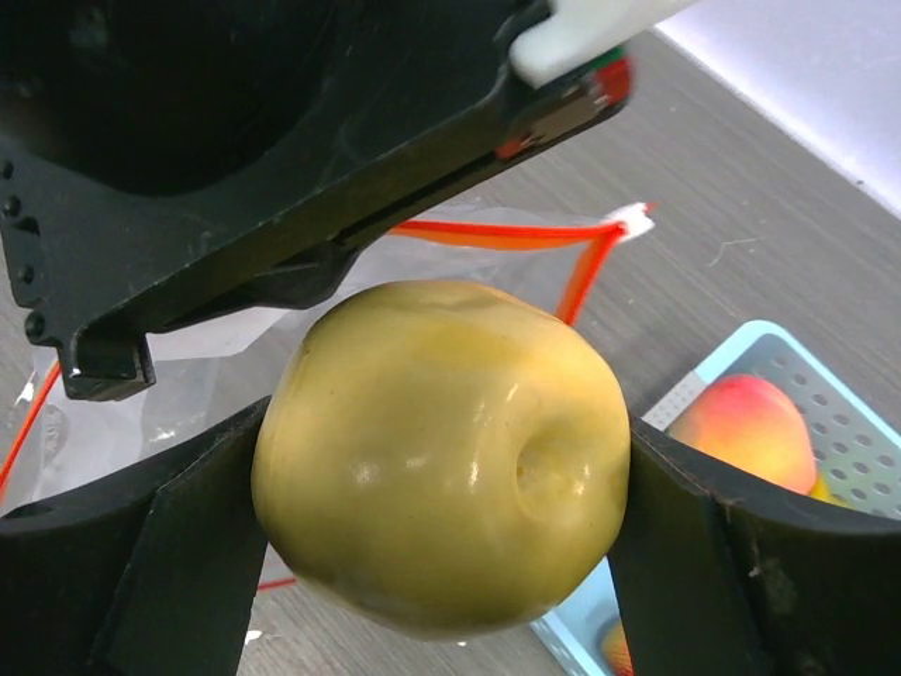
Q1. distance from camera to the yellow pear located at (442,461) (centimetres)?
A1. ~8.9 centimetres

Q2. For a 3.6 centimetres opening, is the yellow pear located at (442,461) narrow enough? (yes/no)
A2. no

